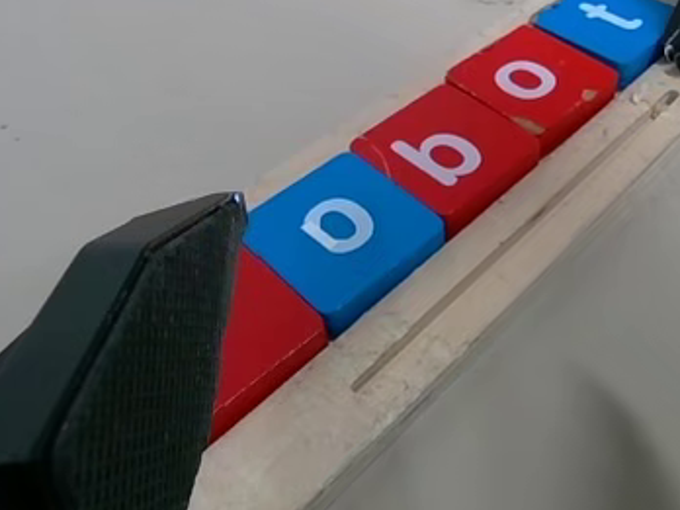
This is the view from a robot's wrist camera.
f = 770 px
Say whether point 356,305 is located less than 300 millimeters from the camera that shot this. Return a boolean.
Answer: True
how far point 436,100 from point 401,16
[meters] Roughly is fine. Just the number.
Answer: 0.05
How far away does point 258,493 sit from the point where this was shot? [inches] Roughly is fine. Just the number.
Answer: 5
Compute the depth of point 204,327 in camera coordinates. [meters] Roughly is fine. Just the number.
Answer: 0.09
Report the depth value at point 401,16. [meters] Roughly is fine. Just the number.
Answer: 0.22
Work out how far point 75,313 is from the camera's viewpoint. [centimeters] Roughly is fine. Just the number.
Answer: 7
